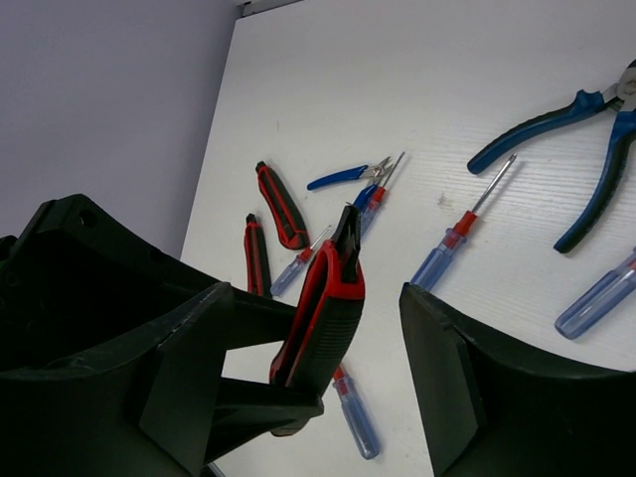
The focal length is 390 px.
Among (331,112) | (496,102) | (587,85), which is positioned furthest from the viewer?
(331,112)

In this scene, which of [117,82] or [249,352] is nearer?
[249,352]

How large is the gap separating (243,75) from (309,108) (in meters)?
0.191

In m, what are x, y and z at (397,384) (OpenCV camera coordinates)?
(0.083, 0.146, 0.388)

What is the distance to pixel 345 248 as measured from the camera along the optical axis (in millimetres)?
126

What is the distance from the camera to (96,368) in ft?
0.227

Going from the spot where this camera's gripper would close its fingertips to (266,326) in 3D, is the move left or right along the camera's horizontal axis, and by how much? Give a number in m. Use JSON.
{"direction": "left", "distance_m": 0.023}

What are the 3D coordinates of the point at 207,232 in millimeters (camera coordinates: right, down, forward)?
(-183, -8, 669)

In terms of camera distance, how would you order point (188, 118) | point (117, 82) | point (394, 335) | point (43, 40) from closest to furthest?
point (394, 335)
point (43, 40)
point (117, 82)
point (188, 118)

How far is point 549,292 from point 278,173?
1.211 ft

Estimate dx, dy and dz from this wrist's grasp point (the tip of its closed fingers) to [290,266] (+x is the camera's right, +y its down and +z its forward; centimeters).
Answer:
(-3.1, 1.8, 35.4)

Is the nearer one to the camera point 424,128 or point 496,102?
point 496,102

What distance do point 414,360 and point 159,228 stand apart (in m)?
0.676

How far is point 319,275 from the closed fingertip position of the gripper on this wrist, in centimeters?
1.0

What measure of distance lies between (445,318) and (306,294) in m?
0.063

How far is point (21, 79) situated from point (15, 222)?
0.202 meters

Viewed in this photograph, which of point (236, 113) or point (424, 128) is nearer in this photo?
point (424, 128)

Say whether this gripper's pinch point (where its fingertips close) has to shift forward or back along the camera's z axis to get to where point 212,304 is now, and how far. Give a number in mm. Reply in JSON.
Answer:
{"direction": "back", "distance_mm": 29}

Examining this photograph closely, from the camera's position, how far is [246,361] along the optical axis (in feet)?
1.812

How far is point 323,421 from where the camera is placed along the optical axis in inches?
17.54

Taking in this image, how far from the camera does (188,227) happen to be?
716mm

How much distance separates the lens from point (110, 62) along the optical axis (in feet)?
1.983

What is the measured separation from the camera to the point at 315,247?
0.488 metres

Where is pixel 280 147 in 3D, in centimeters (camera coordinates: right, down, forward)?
(-4.8, -12.8, 56.3)

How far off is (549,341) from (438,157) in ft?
0.630

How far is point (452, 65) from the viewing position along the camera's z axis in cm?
39.3

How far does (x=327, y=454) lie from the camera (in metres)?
0.435
